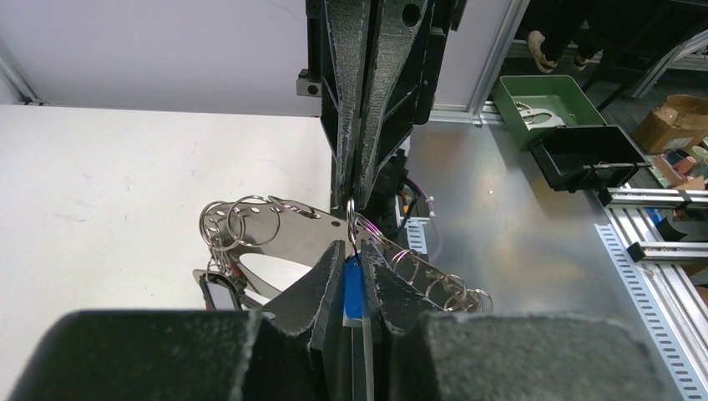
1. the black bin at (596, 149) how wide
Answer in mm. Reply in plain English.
130 mm, roughly.
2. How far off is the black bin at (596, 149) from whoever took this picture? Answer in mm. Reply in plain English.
The depth is 774 mm.
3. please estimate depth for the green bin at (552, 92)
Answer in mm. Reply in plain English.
About 900 mm from the camera.
